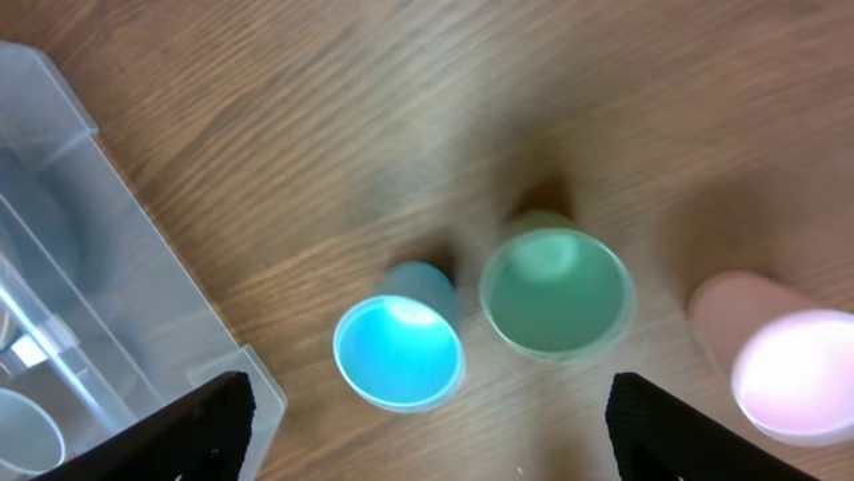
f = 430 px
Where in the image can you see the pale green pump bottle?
The camera can't see the pale green pump bottle from here.

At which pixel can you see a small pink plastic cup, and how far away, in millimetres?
(787,368), 246 millimeters

